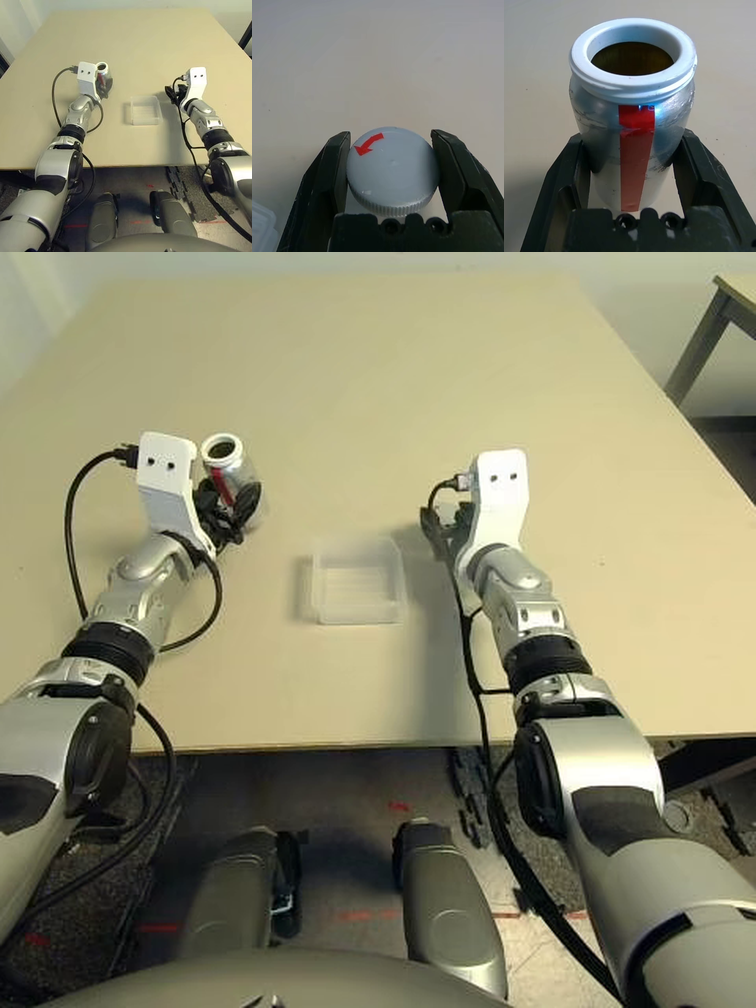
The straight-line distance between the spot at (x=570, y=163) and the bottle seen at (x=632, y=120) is four centimetres.
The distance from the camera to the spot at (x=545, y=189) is eight centimetres.
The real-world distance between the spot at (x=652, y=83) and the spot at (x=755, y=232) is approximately five centimetres.
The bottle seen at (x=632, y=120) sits seven centimetres from the camera.
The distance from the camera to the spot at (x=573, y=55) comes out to seven centimetres.
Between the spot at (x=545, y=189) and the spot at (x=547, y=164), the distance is eleven centimetres.
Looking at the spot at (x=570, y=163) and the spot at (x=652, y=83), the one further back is the spot at (x=570, y=163).
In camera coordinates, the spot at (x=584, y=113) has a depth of eight centimetres.
